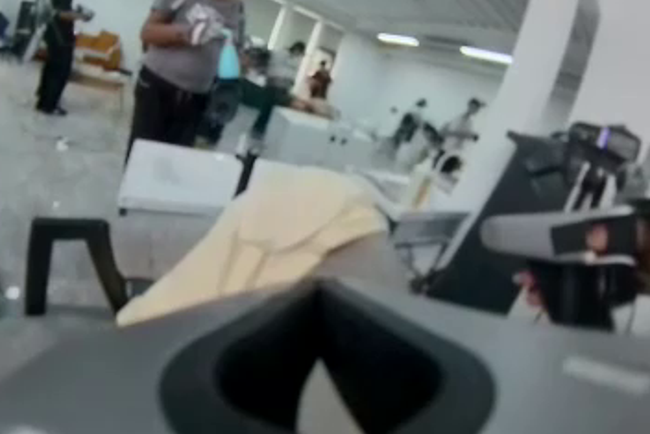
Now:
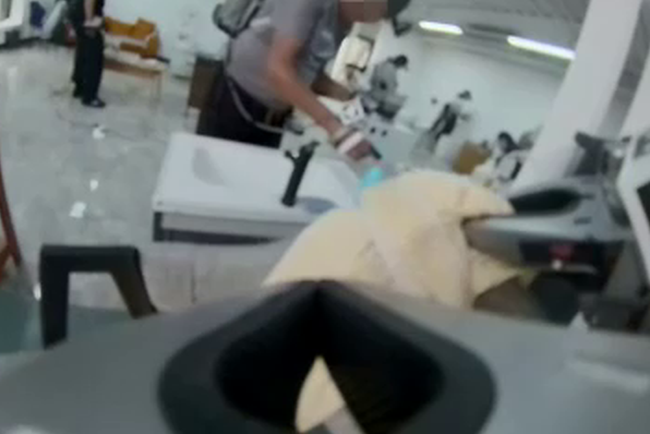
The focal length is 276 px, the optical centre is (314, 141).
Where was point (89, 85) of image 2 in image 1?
[53, 97]
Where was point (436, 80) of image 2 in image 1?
[395, 89]
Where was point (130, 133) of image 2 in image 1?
[93, 145]
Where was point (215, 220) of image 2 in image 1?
[173, 215]
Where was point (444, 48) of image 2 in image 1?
[402, 59]
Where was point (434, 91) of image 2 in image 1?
[394, 100]
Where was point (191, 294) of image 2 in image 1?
[149, 259]
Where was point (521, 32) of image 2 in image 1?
[473, 42]
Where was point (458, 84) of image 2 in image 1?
[416, 92]
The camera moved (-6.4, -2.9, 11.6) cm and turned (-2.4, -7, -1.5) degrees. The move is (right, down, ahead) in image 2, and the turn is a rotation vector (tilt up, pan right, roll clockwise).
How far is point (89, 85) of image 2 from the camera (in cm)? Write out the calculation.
Same point in image 1: (53, 97)
Lens distortion: too large to triangulate
Depth ≈ 236.9 cm
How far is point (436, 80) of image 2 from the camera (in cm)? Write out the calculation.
Same point in image 1: (395, 89)
Lens distortion: too large to triangulate
Depth ≈ 556.3 cm
